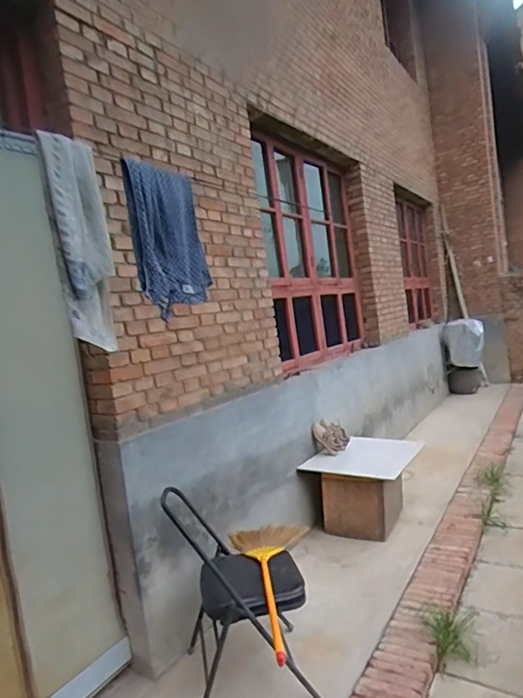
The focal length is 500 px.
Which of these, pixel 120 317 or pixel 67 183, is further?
pixel 120 317

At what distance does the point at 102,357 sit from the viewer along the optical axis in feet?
6.92

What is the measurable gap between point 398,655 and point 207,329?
5.735ft

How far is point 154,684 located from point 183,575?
441 millimetres

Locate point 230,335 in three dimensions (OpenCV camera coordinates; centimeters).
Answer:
(-17.7, -7.5, 282.8)

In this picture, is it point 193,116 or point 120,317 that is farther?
point 193,116

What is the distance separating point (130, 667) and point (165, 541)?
1.737 ft

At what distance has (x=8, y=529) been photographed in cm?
185.6

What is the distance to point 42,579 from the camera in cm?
194.0

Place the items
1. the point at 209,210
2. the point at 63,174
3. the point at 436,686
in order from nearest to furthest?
the point at 63,174 → the point at 436,686 → the point at 209,210

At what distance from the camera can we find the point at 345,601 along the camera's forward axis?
8.180 feet

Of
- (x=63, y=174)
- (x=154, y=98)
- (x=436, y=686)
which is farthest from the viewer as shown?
(x=154, y=98)

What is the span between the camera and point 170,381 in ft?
7.78

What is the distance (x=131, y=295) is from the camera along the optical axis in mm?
2196

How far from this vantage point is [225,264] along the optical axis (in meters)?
2.83

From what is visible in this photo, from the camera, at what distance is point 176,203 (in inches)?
51.52

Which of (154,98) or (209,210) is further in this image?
(209,210)

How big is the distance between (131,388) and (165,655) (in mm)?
1149

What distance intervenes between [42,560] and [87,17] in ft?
7.63

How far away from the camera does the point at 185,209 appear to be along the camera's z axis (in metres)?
1.34

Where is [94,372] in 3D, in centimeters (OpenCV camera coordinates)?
(-70.4, 9.8, 209.0)

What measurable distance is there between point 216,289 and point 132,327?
0.73 m

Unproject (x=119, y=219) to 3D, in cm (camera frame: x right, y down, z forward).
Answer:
(-66.8, -60.8, 232.8)
